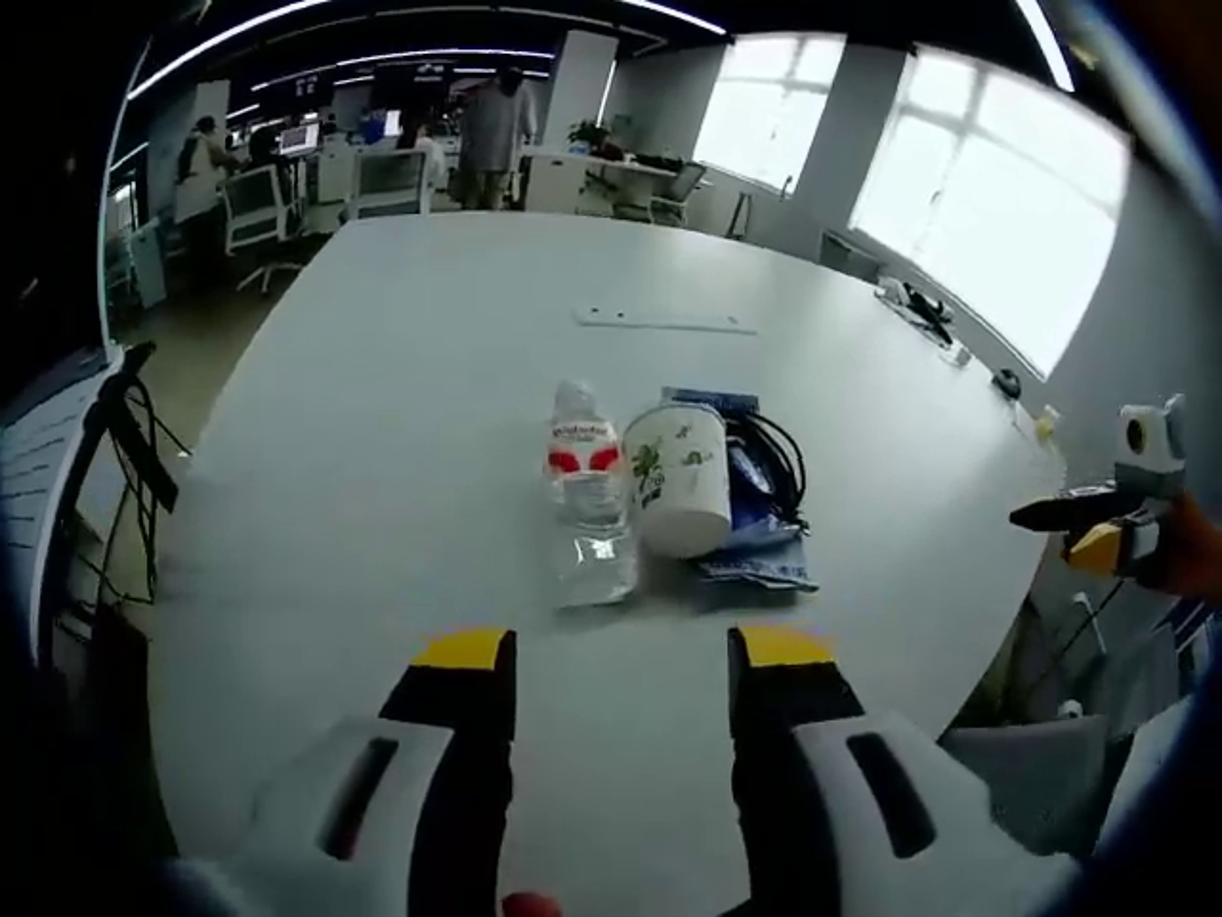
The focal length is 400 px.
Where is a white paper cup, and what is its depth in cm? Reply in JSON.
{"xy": [676, 440], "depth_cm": 23.9}
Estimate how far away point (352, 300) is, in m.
0.43
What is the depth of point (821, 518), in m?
0.34
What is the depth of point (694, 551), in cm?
24.1
